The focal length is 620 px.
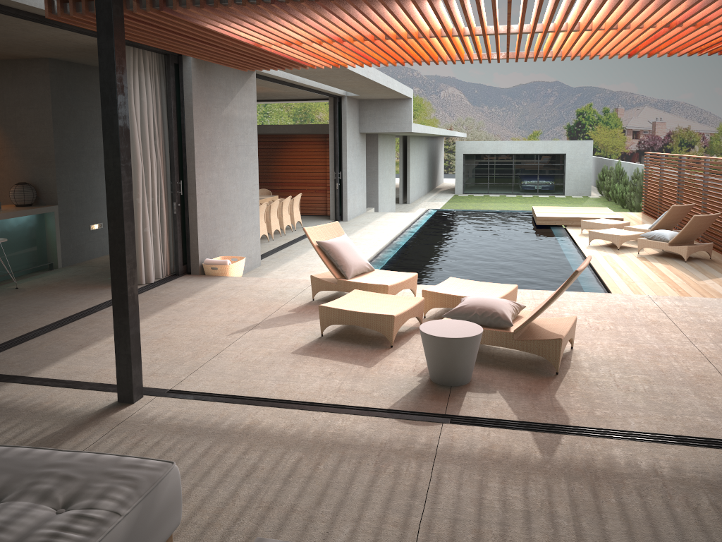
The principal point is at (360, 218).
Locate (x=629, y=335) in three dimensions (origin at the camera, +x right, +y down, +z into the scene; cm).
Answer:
(247, 108, 574)

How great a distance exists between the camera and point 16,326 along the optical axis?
20.0 feet

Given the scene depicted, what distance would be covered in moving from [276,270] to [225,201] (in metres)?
1.62

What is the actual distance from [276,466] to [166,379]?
1676 mm

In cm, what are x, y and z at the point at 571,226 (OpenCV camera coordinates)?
(512, 20, 1515)

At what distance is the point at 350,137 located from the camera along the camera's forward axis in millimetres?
16593

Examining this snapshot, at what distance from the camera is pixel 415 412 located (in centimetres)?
410

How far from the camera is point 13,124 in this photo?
8870 mm

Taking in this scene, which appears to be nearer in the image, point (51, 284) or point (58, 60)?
point (51, 284)

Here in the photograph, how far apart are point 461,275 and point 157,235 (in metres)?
4.61

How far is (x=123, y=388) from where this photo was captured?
4261 mm

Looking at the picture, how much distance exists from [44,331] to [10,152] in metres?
4.13

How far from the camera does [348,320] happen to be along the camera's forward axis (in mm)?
5612

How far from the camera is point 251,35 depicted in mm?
5821

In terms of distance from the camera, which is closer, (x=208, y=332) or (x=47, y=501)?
(x=47, y=501)

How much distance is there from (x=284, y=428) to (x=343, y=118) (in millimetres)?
12923

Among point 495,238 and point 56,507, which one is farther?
point 495,238

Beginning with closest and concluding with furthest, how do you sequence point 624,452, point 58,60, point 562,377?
point 624,452 < point 562,377 < point 58,60

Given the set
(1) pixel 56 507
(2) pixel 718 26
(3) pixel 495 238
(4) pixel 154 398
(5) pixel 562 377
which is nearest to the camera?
(1) pixel 56 507

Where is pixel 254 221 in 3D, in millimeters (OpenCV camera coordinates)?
(-1769, 43, 10318)

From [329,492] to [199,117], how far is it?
246 inches

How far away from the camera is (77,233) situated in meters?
9.28

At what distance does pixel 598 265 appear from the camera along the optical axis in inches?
414
